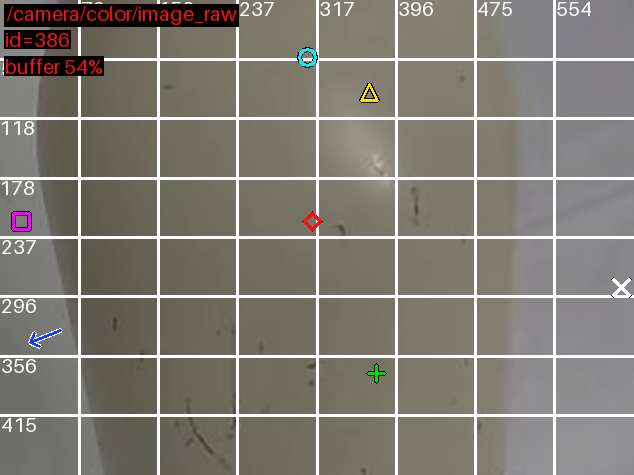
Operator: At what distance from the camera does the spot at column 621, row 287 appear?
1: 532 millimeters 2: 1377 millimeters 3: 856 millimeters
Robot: 1
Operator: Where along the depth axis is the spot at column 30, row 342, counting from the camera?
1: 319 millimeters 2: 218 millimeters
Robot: 1
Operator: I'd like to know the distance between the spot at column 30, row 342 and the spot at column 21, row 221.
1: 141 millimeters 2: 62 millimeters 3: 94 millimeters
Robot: 2
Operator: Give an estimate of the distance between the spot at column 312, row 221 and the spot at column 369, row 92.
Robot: 17 millimeters
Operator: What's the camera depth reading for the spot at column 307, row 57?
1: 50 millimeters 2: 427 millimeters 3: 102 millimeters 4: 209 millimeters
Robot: 3
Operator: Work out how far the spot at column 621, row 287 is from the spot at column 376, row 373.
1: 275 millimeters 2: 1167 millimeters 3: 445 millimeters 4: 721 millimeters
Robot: 3
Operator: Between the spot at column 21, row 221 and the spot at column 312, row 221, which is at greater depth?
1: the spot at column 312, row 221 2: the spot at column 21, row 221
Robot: 2
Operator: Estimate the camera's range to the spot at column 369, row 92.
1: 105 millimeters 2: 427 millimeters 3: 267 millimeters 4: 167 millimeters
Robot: 1
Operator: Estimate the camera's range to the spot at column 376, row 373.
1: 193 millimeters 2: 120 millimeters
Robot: 2
